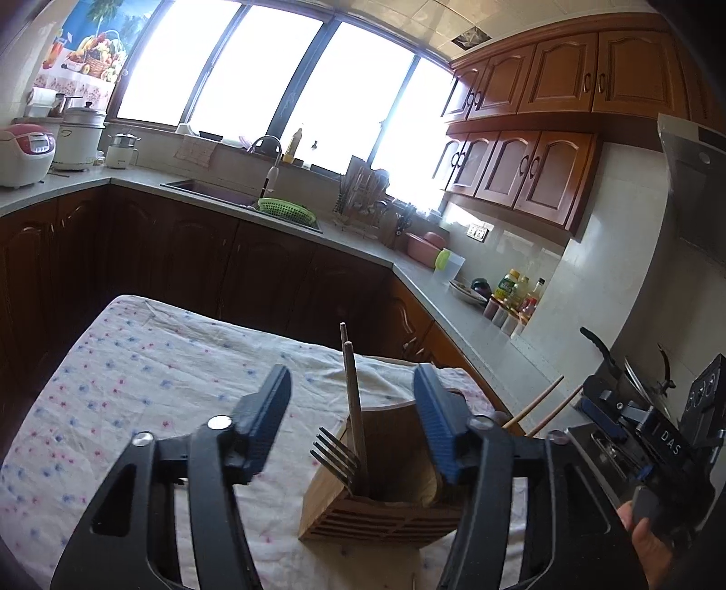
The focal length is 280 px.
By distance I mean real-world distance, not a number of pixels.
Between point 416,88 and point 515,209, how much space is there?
129.3 centimetres

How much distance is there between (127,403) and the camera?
232 millimetres

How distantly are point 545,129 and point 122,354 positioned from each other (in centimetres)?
148.9

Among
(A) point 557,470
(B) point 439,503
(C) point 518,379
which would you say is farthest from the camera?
(C) point 518,379

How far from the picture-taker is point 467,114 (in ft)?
4.00

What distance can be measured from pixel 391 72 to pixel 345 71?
332mm

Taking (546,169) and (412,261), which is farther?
(412,261)

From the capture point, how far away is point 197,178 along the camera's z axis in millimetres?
1383

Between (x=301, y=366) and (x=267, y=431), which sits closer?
(x=267, y=431)

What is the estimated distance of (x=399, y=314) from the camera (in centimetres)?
111.1

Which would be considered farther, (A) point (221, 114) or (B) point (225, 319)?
(A) point (221, 114)

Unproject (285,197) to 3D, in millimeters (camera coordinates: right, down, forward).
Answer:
(-375, -587, 1540)

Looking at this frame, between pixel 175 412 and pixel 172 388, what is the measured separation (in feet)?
0.13

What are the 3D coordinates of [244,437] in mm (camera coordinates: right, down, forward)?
(-31, 41, 72)

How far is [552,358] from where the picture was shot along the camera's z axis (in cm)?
72.0

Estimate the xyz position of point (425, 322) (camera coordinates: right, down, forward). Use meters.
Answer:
(0.261, 0.082, 0.937)

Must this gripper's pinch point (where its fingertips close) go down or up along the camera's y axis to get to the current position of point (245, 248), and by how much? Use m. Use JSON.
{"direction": "up", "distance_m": 0.247}

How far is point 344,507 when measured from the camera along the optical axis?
15.8 cm

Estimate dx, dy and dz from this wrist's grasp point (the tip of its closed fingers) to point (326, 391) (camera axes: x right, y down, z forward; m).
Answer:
(-0.035, 0.110, 0.286)

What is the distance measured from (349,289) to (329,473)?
3.696 feet

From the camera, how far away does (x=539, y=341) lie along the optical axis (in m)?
0.79

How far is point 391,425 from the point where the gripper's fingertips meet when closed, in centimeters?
10.4

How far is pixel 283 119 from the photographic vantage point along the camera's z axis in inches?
59.48

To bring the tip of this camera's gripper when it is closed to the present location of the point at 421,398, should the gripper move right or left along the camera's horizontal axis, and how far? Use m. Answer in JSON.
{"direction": "right", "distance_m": 0.029}

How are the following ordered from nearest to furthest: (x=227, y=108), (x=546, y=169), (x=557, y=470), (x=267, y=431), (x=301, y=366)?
(x=557, y=470) → (x=267, y=431) → (x=301, y=366) → (x=546, y=169) → (x=227, y=108)

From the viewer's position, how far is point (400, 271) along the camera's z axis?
46.94 inches

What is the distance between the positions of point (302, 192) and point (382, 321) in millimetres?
909
